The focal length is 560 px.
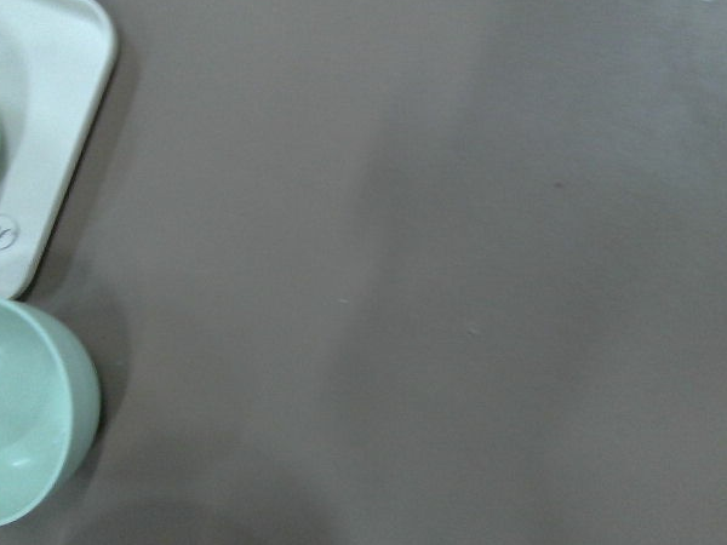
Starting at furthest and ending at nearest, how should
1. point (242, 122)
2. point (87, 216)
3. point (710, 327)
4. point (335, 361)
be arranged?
point (87, 216) → point (242, 122) → point (335, 361) → point (710, 327)

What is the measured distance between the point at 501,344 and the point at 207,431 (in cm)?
18.5

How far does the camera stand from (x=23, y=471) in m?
0.35

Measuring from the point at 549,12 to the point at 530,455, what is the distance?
0.24 m

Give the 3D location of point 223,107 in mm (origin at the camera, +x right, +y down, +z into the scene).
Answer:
(-88, -105, 356)

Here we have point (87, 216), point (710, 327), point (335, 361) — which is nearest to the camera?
point (710, 327)

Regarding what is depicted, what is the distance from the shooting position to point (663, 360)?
0.937ft

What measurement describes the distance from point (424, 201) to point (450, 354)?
88mm

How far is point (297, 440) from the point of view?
1.087ft

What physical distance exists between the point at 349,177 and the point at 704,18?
20.6cm

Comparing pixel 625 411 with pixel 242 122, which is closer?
pixel 625 411

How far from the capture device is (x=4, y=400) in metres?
0.36

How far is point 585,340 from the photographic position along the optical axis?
29.5cm

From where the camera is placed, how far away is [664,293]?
0.29 m

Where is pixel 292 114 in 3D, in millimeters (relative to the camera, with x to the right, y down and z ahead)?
(-43, -97, 344)

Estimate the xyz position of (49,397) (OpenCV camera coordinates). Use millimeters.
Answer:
(-201, 80, 361)

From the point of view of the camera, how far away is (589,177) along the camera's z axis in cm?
30.0

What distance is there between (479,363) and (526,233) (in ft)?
0.25

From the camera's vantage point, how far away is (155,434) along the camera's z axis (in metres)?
0.35

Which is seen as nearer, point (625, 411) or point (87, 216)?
point (625, 411)

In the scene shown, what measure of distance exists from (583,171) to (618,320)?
82 mm

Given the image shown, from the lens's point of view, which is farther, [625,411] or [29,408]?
[29,408]

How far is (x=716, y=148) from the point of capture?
28.5cm
